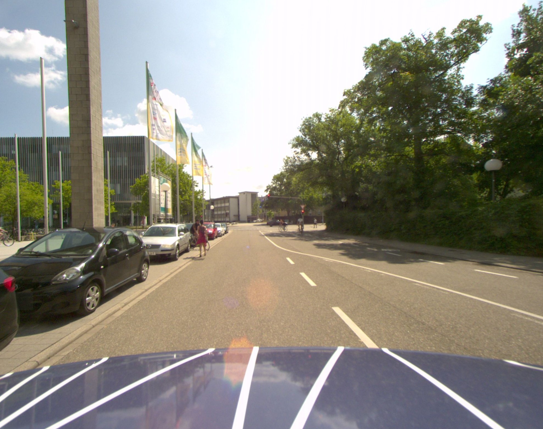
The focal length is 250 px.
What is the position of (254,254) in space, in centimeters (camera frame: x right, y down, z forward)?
(-92, 197, 1241)

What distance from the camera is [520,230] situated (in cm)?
980

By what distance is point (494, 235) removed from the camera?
1065cm

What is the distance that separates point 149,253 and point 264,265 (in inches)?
167

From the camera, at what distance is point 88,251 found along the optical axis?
5523 mm

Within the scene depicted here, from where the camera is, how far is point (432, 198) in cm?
1624

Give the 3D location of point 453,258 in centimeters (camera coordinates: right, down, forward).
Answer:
(710, 174, 1033)

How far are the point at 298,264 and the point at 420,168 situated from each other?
14080mm

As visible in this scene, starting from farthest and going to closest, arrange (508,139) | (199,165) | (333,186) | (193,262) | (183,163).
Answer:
(333,186) > (199,165) > (183,163) > (508,139) > (193,262)

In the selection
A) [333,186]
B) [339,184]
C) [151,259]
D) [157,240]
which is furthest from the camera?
[333,186]

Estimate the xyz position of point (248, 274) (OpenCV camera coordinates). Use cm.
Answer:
(-75, 187, 773)

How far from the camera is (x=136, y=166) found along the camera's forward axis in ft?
246

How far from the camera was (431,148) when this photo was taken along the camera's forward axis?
770 inches

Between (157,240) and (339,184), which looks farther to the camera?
(339,184)

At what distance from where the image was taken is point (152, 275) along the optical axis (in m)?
7.76

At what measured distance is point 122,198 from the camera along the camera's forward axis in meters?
74.3

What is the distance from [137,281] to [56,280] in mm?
2309

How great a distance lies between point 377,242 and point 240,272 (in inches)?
477

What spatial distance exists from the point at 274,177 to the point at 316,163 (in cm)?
4566

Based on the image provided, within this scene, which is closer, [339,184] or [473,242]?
[473,242]

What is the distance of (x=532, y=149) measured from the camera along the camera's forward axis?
12098mm

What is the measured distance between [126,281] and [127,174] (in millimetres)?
81686

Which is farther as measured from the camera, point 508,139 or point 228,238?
point 228,238
